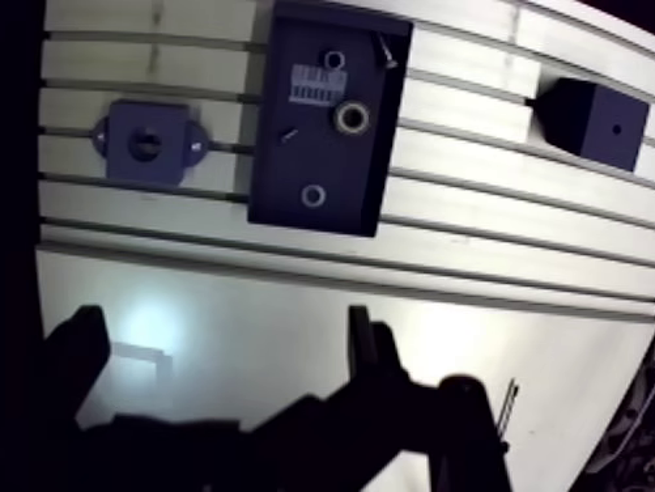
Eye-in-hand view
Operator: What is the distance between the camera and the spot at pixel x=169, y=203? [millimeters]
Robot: 491 millimeters
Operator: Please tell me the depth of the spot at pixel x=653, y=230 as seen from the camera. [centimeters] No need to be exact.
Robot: 54 centimeters
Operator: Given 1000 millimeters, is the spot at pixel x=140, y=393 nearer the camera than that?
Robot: yes
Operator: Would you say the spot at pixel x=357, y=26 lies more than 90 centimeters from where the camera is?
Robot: no
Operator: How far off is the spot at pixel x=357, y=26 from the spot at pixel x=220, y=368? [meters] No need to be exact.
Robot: 0.39 meters
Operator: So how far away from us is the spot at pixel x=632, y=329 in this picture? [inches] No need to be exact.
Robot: 23 inches
